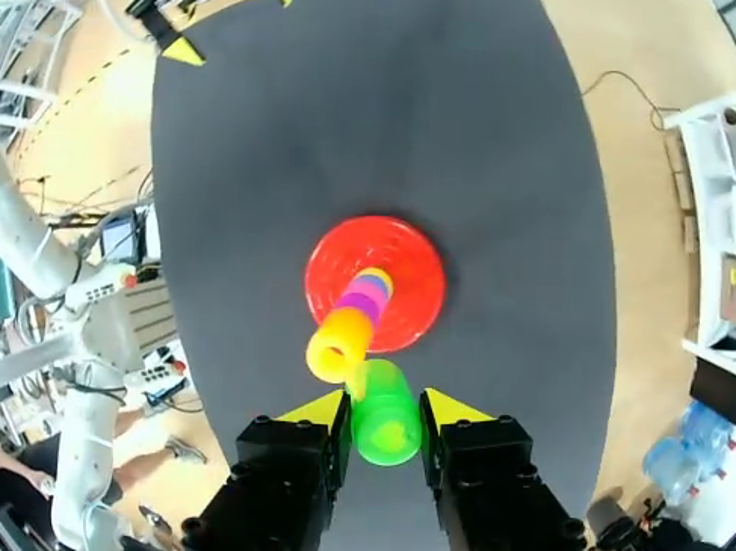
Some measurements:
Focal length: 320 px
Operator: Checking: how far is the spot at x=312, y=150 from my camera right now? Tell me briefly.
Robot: Depth: 39.2 cm.
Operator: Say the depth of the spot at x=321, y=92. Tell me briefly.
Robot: I'd say 38.0 cm.
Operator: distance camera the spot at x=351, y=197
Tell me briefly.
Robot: Roughly 39.4 cm from the viewpoint.
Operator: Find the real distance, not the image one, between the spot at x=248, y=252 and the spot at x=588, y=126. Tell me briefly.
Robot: Just about 51.2 cm.
